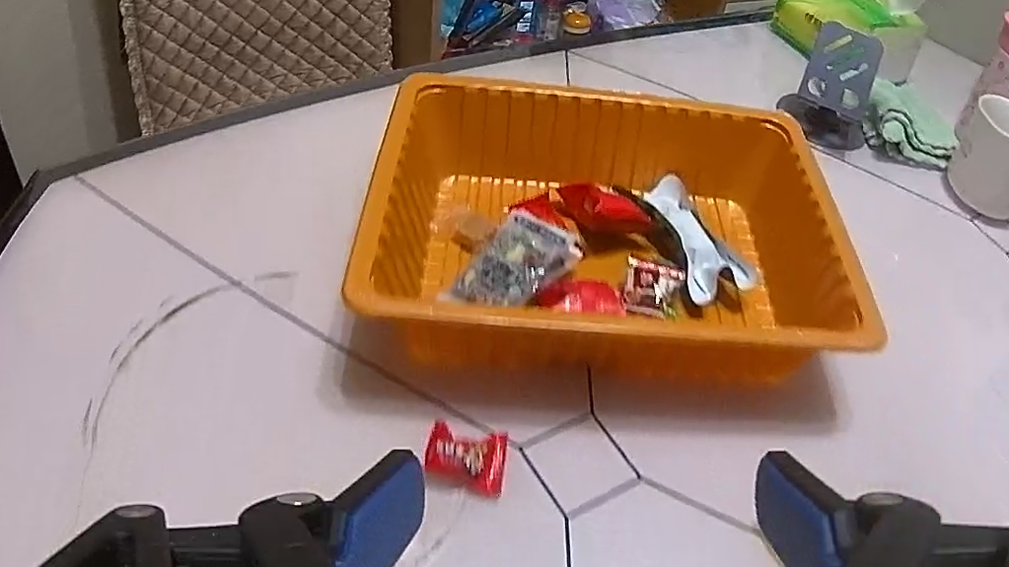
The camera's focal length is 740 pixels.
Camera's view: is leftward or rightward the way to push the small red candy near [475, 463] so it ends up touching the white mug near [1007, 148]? Rightward
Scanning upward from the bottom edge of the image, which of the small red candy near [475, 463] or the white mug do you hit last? The white mug
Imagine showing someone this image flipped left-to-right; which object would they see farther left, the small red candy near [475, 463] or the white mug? The white mug
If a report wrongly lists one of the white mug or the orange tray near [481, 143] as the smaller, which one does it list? The orange tray
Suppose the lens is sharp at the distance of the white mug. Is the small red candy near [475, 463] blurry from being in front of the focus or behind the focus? In front of the focus
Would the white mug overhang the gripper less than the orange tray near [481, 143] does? Yes
